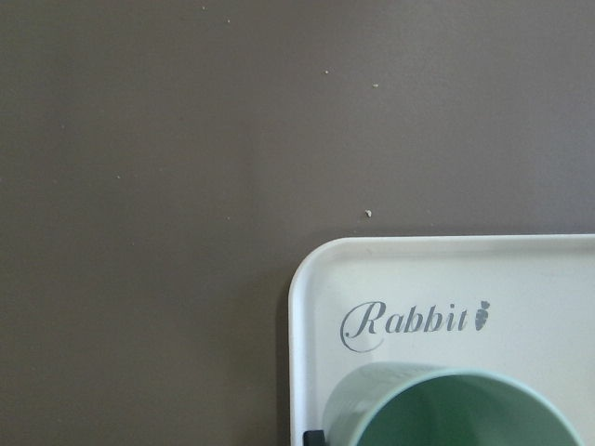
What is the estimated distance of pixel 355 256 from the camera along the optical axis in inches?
9.09

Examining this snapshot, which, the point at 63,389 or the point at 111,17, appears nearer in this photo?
the point at 63,389

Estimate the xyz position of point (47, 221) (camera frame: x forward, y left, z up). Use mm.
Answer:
(220, 127, 2)

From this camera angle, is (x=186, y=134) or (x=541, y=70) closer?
(x=186, y=134)

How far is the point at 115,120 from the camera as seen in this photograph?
232mm

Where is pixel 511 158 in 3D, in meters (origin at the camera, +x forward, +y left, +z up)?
(0.253, -0.125, 0.039)

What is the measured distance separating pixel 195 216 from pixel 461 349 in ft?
0.517

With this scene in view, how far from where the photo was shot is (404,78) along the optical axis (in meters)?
0.254

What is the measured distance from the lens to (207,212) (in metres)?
0.229

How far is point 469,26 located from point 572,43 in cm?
6.8

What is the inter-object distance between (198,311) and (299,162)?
3.78 inches

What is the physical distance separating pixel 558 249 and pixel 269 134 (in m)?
0.175

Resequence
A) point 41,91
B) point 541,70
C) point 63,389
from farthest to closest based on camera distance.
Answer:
point 541,70 → point 41,91 → point 63,389

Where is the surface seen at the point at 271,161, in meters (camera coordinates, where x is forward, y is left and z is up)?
(0.237, 0.014, 0.035)

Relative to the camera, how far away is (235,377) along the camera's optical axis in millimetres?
217

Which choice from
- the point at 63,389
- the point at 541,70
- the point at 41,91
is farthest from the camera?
the point at 541,70

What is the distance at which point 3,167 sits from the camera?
0.222 metres

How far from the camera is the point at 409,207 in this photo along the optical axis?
0.241 m

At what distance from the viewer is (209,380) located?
0.215 m

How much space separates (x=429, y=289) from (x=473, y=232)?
0.139 ft

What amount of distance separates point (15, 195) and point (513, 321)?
0.271 meters

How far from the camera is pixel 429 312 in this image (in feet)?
0.758

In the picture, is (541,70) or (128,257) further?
(541,70)
